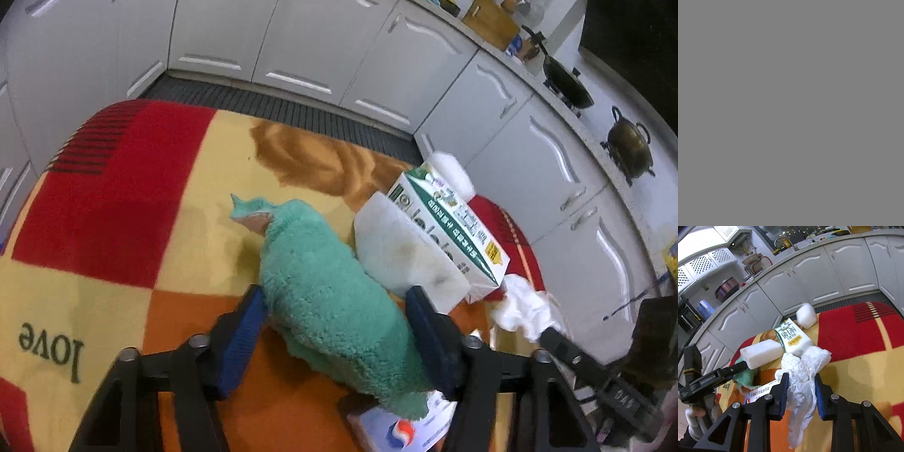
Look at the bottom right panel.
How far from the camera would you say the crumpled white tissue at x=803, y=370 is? roughly 10.9 cm
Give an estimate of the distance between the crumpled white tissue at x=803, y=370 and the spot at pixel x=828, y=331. roughly 12.9 cm
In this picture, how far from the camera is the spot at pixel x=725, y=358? roughly 73.5 cm
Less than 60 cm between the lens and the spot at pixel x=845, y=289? no
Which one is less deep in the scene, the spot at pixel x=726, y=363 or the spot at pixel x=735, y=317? the spot at pixel x=726, y=363
